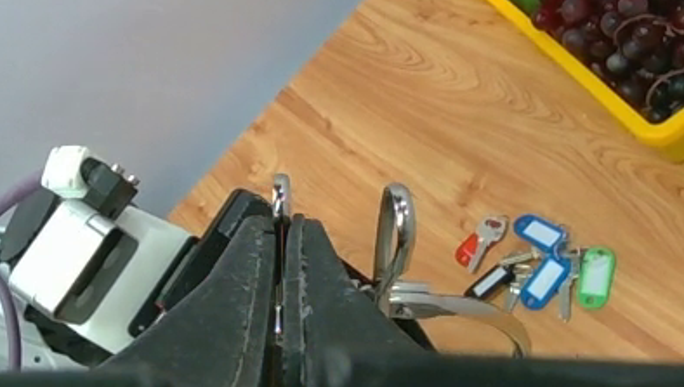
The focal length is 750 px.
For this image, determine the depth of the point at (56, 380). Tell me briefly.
Its depth is about 3.4 cm.

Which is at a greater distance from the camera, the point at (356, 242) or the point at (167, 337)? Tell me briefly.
The point at (356, 242), it's more distant.

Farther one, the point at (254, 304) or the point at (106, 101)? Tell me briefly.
The point at (106, 101), by depth.

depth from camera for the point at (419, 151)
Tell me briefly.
73.9 cm or so.

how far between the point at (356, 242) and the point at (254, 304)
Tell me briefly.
It comes to 62.7 cm.

